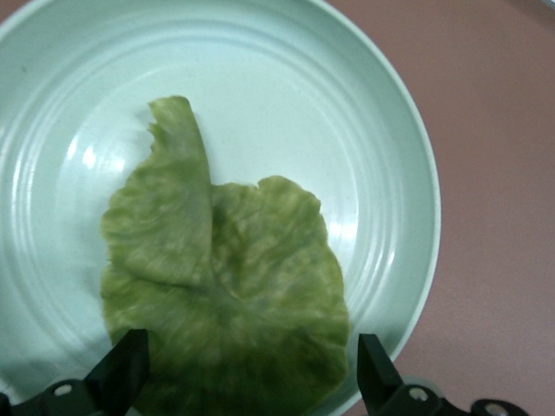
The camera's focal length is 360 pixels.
point (514, 55) vs point (237, 166) nearer: Point (237, 166)
direct distance point (37, 62)–the mint plate at (384, 110): 17 cm
greater camera distance (point (518, 30), the mint plate at (384, 110)): Point (518, 30)
